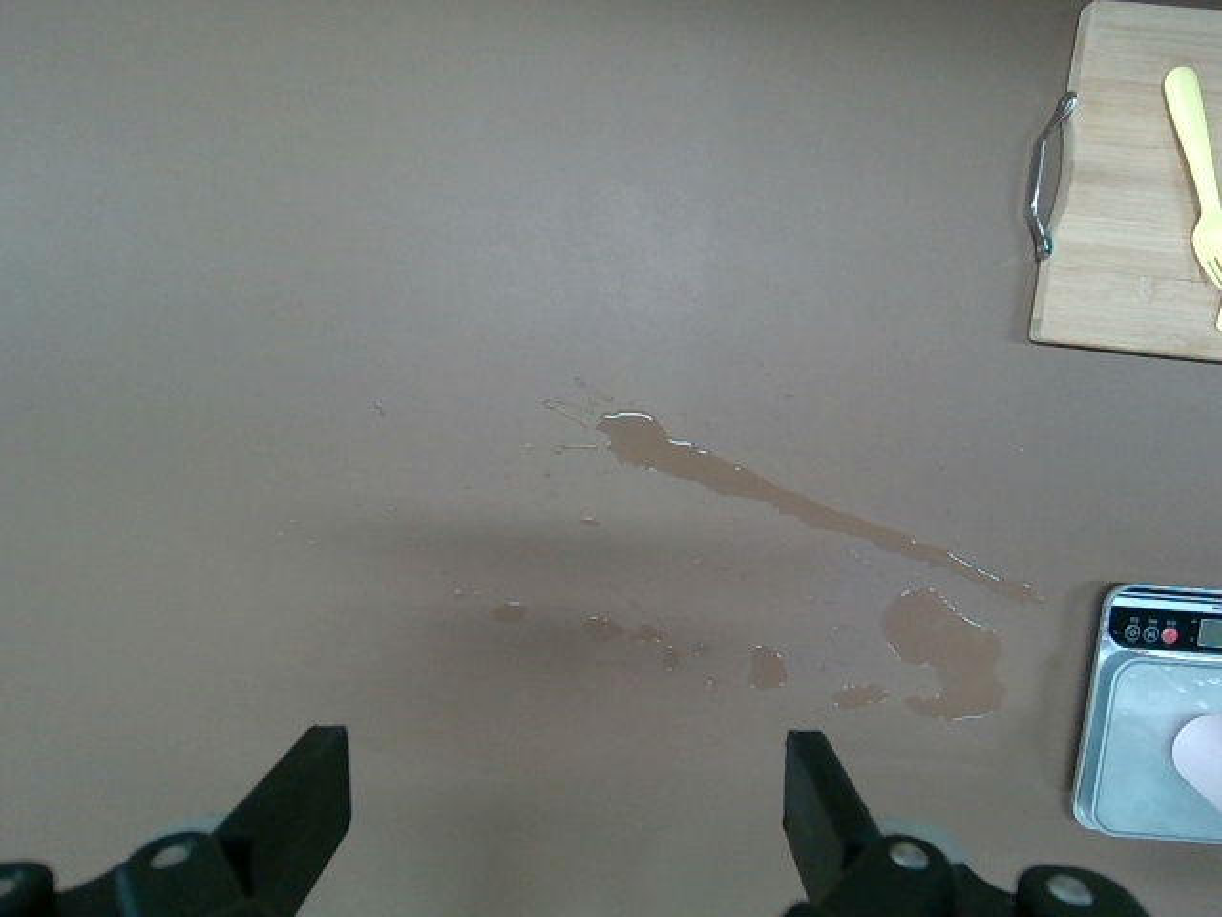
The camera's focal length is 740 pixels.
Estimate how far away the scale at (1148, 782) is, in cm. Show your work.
True span ≈ 19.7 cm
Opposite edges: (1147, 585), (1147, 837)
Span in the image = 837 - 585 = 252 px
Depth = focal length * true span / span in the image = 740 * 19.7 / 252 = 57.8 cm
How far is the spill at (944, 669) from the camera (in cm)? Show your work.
True span ≈ 10.6 cm
Opposite edges: (937, 593), (950, 718)
Span in the image = sqrt((950 - 937)^2 + (718 - 593)^2) = 126 px
Depth = focal length * true span / span in the image = 740 * 10.6 / 126 = 62.3 cm
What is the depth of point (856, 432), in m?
0.566
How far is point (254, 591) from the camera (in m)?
0.578
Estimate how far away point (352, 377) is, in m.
0.557
